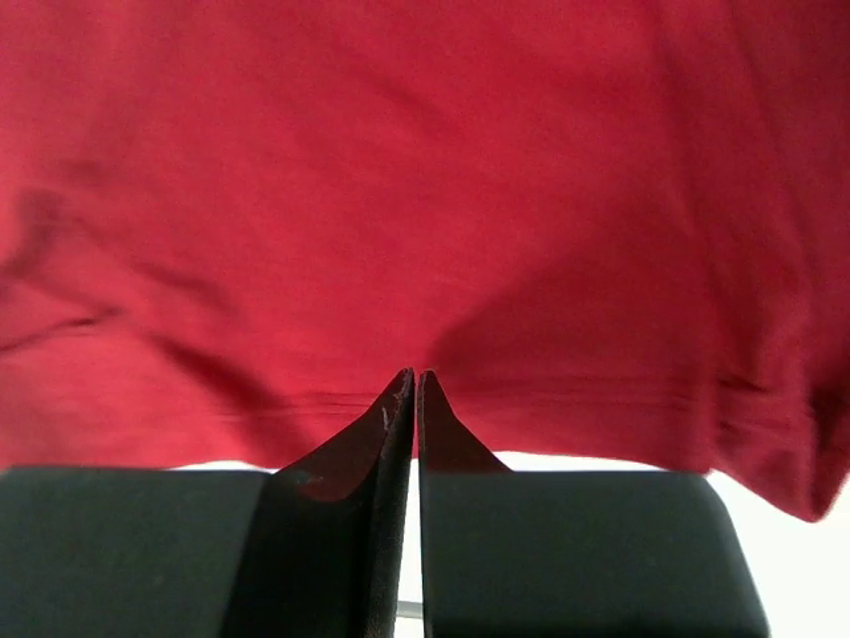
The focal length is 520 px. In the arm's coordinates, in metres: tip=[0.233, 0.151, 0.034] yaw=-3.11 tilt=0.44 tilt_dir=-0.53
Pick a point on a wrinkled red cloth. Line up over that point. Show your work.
Wrinkled red cloth: pixel (574, 206)
Where the gripper would land: (426, 365)
Error right in the picture ≈ 0.035 m
Error up in the picture ≈ 0.055 m
Picture right, in the arm's axes = (cos(yaw), sin(yaw)) = (cos(-3.11), sin(-3.11)) = (-1.000, -0.032)
Picture up, in the arm's axes = (-sin(yaw), cos(yaw)) = (0.032, -1.000)
Move = error right · picture right + error up · picture up = 0.035 · (-1.000, -0.032) + 0.055 · (0.032, -1.000) = (-0.033, -0.056) m
Goal = tip + move = (0.233, 0.151) + (-0.033, -0.056) = (0.200, 0.095) m
Length of the move = √((-0.033)² + (-0.056)²) = 0.065 m
Lined up to begin with (within 0.02 m)? 0.065 ≥ 0.02, so no
